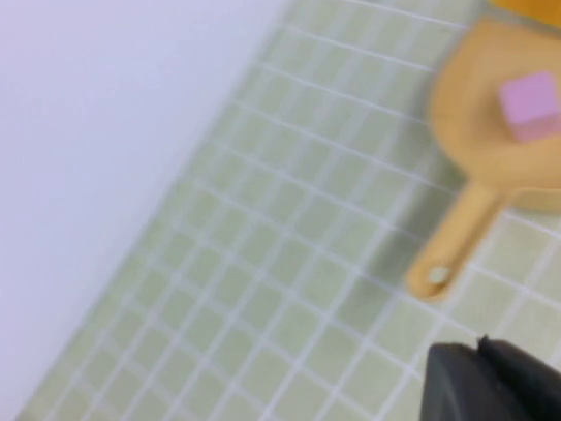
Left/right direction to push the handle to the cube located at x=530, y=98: right.
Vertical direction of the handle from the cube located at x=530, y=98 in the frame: down
